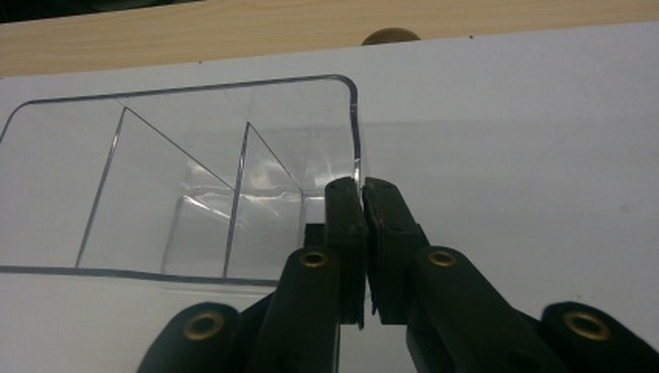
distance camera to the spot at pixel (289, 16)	0.295 m
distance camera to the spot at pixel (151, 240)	0.215 m
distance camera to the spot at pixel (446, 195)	0.186 m
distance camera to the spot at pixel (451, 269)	0.068 m
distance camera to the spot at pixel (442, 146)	0.198 m
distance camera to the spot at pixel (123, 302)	0.198 m
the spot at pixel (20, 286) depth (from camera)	0.216 m
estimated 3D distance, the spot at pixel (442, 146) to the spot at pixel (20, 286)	0.279 m
